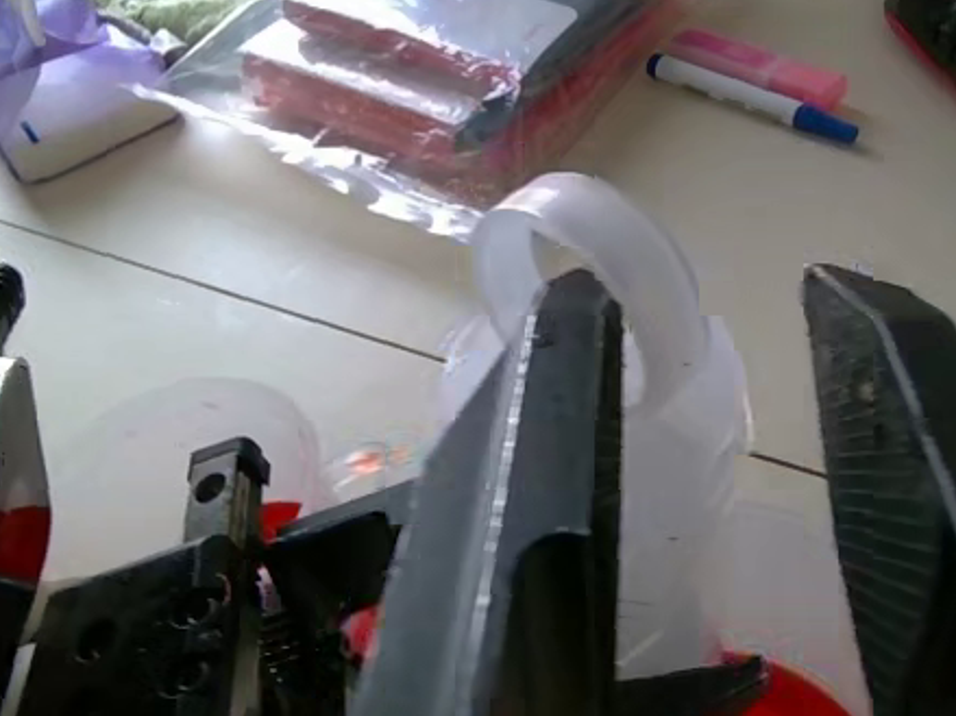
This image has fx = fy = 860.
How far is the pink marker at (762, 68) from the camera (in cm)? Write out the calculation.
True size ≈ 9.8 cm
Edges: (673, 39), (844, 96)
Size in pixels = √((844 − 673)² + (96 − 39)²) = 180 px
Distance from the camera = focal length × true size ÷ size in pixels = 860 × 9.8 ÷ 180 = 46.8 cm
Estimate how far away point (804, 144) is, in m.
0.418
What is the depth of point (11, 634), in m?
0.099
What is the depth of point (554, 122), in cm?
42.4
